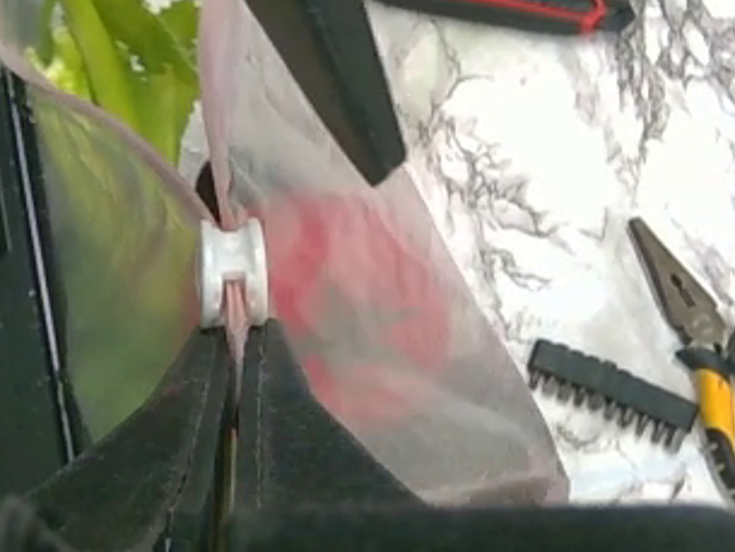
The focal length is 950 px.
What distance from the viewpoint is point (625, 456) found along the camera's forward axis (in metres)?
0.450

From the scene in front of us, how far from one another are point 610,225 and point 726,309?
0.066m

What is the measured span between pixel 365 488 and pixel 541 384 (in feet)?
1.261

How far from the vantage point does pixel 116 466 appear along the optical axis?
87 mm

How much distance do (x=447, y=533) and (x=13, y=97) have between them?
1.725 feet

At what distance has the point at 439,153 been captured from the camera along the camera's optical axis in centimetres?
49.4

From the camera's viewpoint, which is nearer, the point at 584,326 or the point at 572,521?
the point at 572,521

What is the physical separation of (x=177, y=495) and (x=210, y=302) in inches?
2.27

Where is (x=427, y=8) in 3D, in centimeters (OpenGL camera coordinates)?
(3.2, 14.6, -51.3)

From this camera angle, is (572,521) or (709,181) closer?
(572,521)

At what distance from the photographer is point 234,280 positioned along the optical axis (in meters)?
0.136

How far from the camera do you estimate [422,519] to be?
3.5 cm

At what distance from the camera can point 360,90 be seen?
5.06 inches

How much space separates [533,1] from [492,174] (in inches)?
3.87

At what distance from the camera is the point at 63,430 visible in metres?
0.458

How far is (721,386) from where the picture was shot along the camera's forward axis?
0.444m

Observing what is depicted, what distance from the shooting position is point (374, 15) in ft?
1.698

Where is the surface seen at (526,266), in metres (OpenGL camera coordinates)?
(0.077, 0.005, -0.476)

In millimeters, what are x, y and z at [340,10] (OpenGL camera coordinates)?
(-4, 34, -121)

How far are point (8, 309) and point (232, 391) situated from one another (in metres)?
0.398
